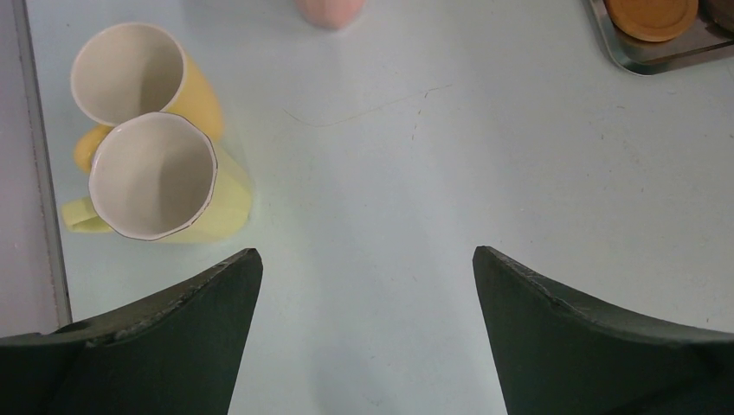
range the yellow cups @ [157, 173] to the spot at [531, 124] ... 32.6 centimetres
sensor-to-spot at [273, 339] distance ... 32.6 centimetres
range to the yellow cups @ [157, 173] ... 25.3 centimetres
measured distance the spot at [636, 169] to the spot at [159, 237] ... 40.9 centimetres
measured depth of the spot at [636, 169] ... 35.4 centimetres
direct distance the spot at [273, 339]–the spot at [283, 19] ... 31.2 centimetres
